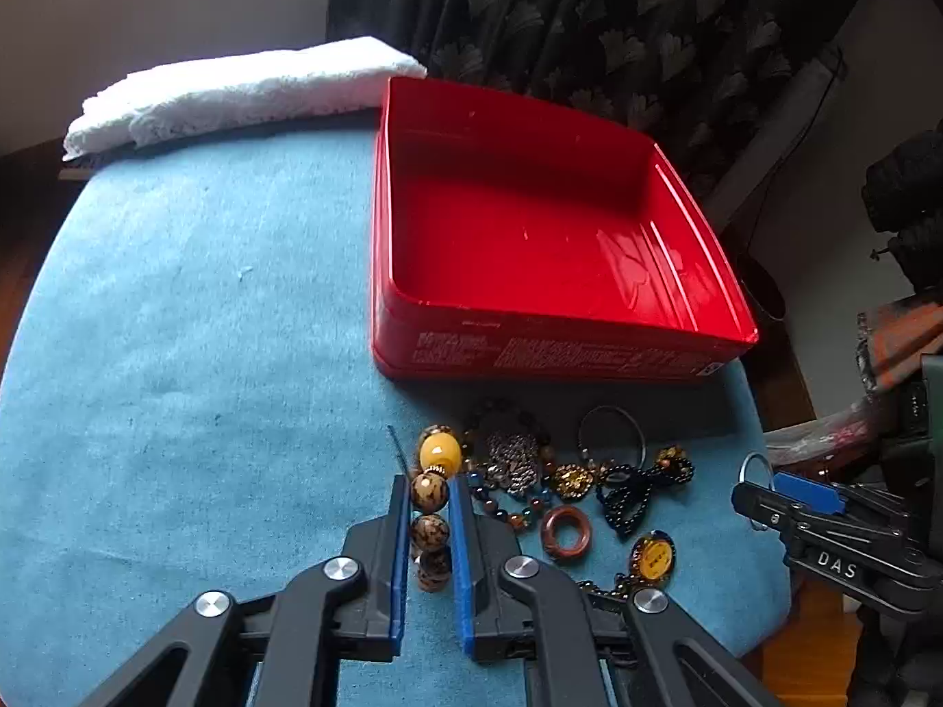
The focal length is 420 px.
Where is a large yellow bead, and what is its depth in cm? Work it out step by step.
Pixel: (437, 449)
Edge pixels: (422, 444), (461, 461)
Apparent size = √((461 − 422)² + (461 − 444)²) = 43 px
Real size ≈ 1.3 cm
Depth = focal length × real size ÷ apparent size = 420 × 1.3 ÷ 43 = 12.7 cm
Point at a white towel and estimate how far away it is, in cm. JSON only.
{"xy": [183, 99], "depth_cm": 25.8}
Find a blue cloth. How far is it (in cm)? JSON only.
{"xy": [194, 411], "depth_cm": 19.6}
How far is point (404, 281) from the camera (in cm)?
25.7
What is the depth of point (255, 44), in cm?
60.6
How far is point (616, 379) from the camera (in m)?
0.247
